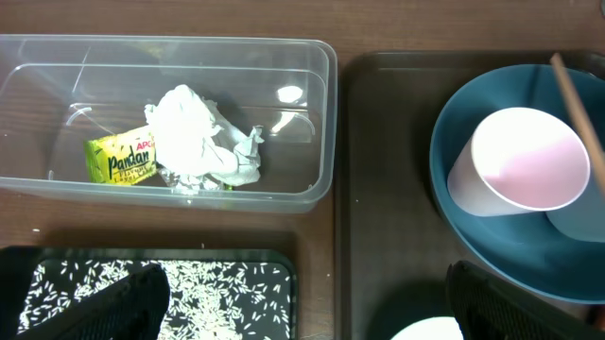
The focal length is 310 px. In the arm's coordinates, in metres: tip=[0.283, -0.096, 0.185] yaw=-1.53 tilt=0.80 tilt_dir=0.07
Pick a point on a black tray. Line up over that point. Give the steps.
Black tray: pixel (398, 245)
Where the gripper would land: (309, 279)
Error right in the image ≈ 0.081 m
Error up in the image ≈ 0.030 m
Image right, in the arm's axes = (cos(yaw), sin(yaw)) = (cos(-1.53), sin(-1.53)) = (0.041, -0.999)
Image up, in the arm's axes = (-sin(yaw), cos(yaw)) = (0.999, 0.041)
Move = error right × image right + error up × image up = 0.081 × (0.041, -0.999) + 0.030 × (0.999, 0.041) = (0.033, -0.080) m
Target = tip + move = (0.283, -0.096) + (0.033, -0.080) = (0.316, -0.176) m
Distance to move = √(0.033² + (-0.080)²) = 0.087 m
Lined up before the move (within 0.02 m)? 0.087 ≥ 0.02, so no
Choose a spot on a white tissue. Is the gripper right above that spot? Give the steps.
White tissue: pixel (202, 146)
Where the gripper would land: (309, 279)
Error right in the image ≈ -0.087 m
Error up in the image ≈ 0.102 m
Image right, in the arm's axes = (cos(yaw), sin(yaw)) = (cos(-1.53), sin(-1.53)) = (0.041, -0.999)
Image up, in the arm's axes = (-sin(yaw), cos(yaw)) = (0.999, 0.041)
Move = error right × image right + error up × image up = -0.087 × (0.041, -0.999) + 0.102 × (0.999, 0.041) = (0.098, 0.091) m
Target = tip + move = (0.283, -0.096) + (0.098, 0.091) = (0.381, -0.005) m
Distance to move = √(0.098² + 0.091²) = 0.134 m
Lined up (within 0.02 m)? 0.134 ≥ 0.02, so no
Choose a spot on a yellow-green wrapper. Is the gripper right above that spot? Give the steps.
Yellow-green wrapper: pixel (120, 154)
Where the gripper would land: (309, 279)
Error right in the image ≈ -0.190 m
Error up in the image ≈ 0.117 m
Image right, in the arm's axes = (cos(yaw), sin(yaw)) = (cos(-1.53), sin(-1.53)) = (0.041, -0.999)
Image up, in the arm's axes = (-sin(yaw), cos(yaw)) = (0.999, 0.041)
Move = error right × image right + error up × image up = -0.190 × (0.041, -0.999) + 0.117 × (0.999, 0.041) = (0.109, 0.195) m
Target = tip + move = (0.283, -0.096) + (0.109, 0.195) = (0.392, 0.099) m
Distance to move = √(0.109² + 0.195²) = 0.223 m
Lined up (within 0.02 m)? 0.223 ≥ 0.02, so no
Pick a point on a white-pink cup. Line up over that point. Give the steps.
White-pink cup: pixel (520, 173)
Where the gripper would land: (309, 279)
Error right in the image ≈ 0.181 m
Error up in the image ≈ 0.085 m
Image right, in the arm's axes = (cos(yaw), sin(yaw)) = (cos(-1.53), sin(-1.53)) = (0.041, -0.999)
Image up, in the arm's axes = (-sin(yaw), cos(yaw)) = (0.999, 0.041)
Move = error right × image right + error up × image up = 0.181 × (0.041, -0.999) + 0.085 × (0.999, 0.041) = (0.092, -0.177) m
Target = tip + move = (0.283, -0.096) + (0.092, -0.177) = (0.375, -0.273) m
Distance to move = √(0.092² + (-0.177)²) = 0.199 m
Lined up before the move (within 0.02 m)? 0.199 ≥ 0.02, so no
